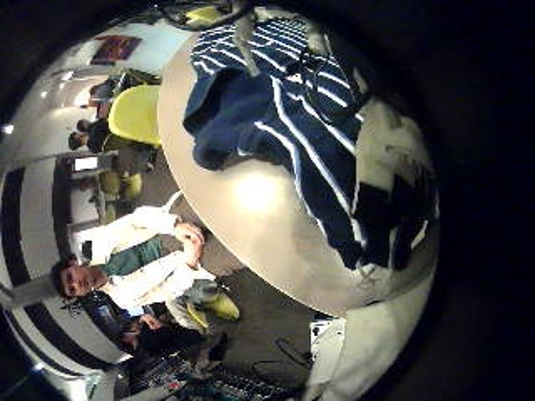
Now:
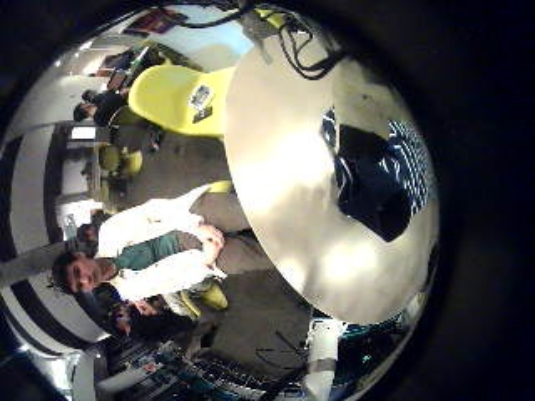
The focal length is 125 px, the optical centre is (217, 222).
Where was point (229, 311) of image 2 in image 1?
[241, 322]
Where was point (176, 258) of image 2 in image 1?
[161, 261]
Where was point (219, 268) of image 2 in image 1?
[206, 269]
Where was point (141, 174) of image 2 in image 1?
[142, 195]
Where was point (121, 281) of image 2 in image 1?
[112, 288]
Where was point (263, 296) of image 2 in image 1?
[275, 300]
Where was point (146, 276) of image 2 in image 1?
[134, 282]
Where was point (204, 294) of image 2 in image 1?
[212, 306]
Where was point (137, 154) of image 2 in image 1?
[136, 176]
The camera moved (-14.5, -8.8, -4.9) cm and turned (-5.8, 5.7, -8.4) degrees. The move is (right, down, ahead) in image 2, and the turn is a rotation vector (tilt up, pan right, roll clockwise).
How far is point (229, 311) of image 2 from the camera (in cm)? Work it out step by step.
In image 1: (241, 322)
Lens distortion: too large to triangulate
Estimated depth ≈ 145.6 cm
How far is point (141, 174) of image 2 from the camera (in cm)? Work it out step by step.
In image 1: (142, 195)
Lens distortion: too large to triangulate
Estimated depth ≈ 205.3 cm
